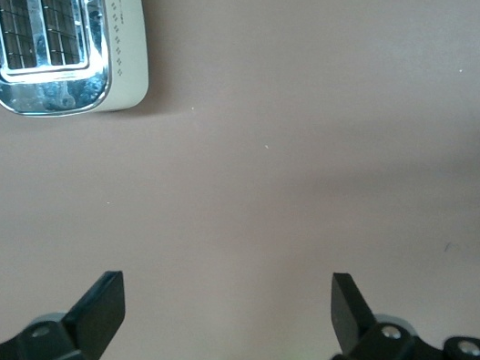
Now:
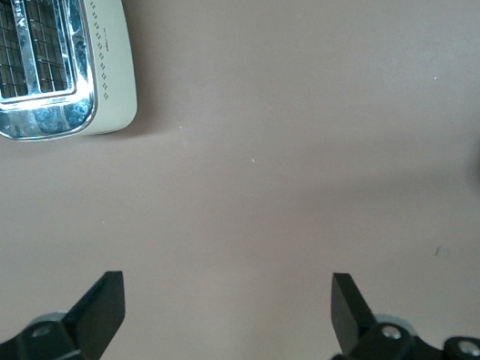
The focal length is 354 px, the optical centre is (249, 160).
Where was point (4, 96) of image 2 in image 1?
[10, 66]
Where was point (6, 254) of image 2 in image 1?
[6, 231]
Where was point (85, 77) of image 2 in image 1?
[99, 50]
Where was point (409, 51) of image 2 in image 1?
[436, 40]
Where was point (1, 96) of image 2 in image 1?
[7, 66]
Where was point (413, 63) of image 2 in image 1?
[439, 53]
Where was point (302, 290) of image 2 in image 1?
[309, 279]
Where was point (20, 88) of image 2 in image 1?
[26, 59]
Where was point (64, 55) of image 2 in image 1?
[77, 25]
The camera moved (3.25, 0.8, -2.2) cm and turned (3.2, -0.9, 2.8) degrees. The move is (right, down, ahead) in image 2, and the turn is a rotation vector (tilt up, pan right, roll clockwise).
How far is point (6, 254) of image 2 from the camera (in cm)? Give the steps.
In image 1: (6, 231)
Lens distortion: small
Without the rotation = (6, 231) rotated by (-3.2, 0.9, -2.8) degrees = (15, 263)
Shift in x = 15 - 6 = 9 px, too small to triangulate
Depth by eye ~ 66.4 cm
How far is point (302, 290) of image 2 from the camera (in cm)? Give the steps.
In image 1: (309, 279)
Lens distortion: small
Without the rotation = (309, 279) rotated by (-3.2, 0.9, -2.8) degrees = (322, 299)
Shift in x = 322 - 302 = 20 px
Pixels from centre = 322 - 249 = 73 px
Depth = (focal length * move right - pixels from centre * move ahead) / shift = (354 * 3.25 - 73 * (-2.2)) / 20 = (1150.5 - (-160.6)) / 20 = 1311.1 / 20 = 65.6 cm
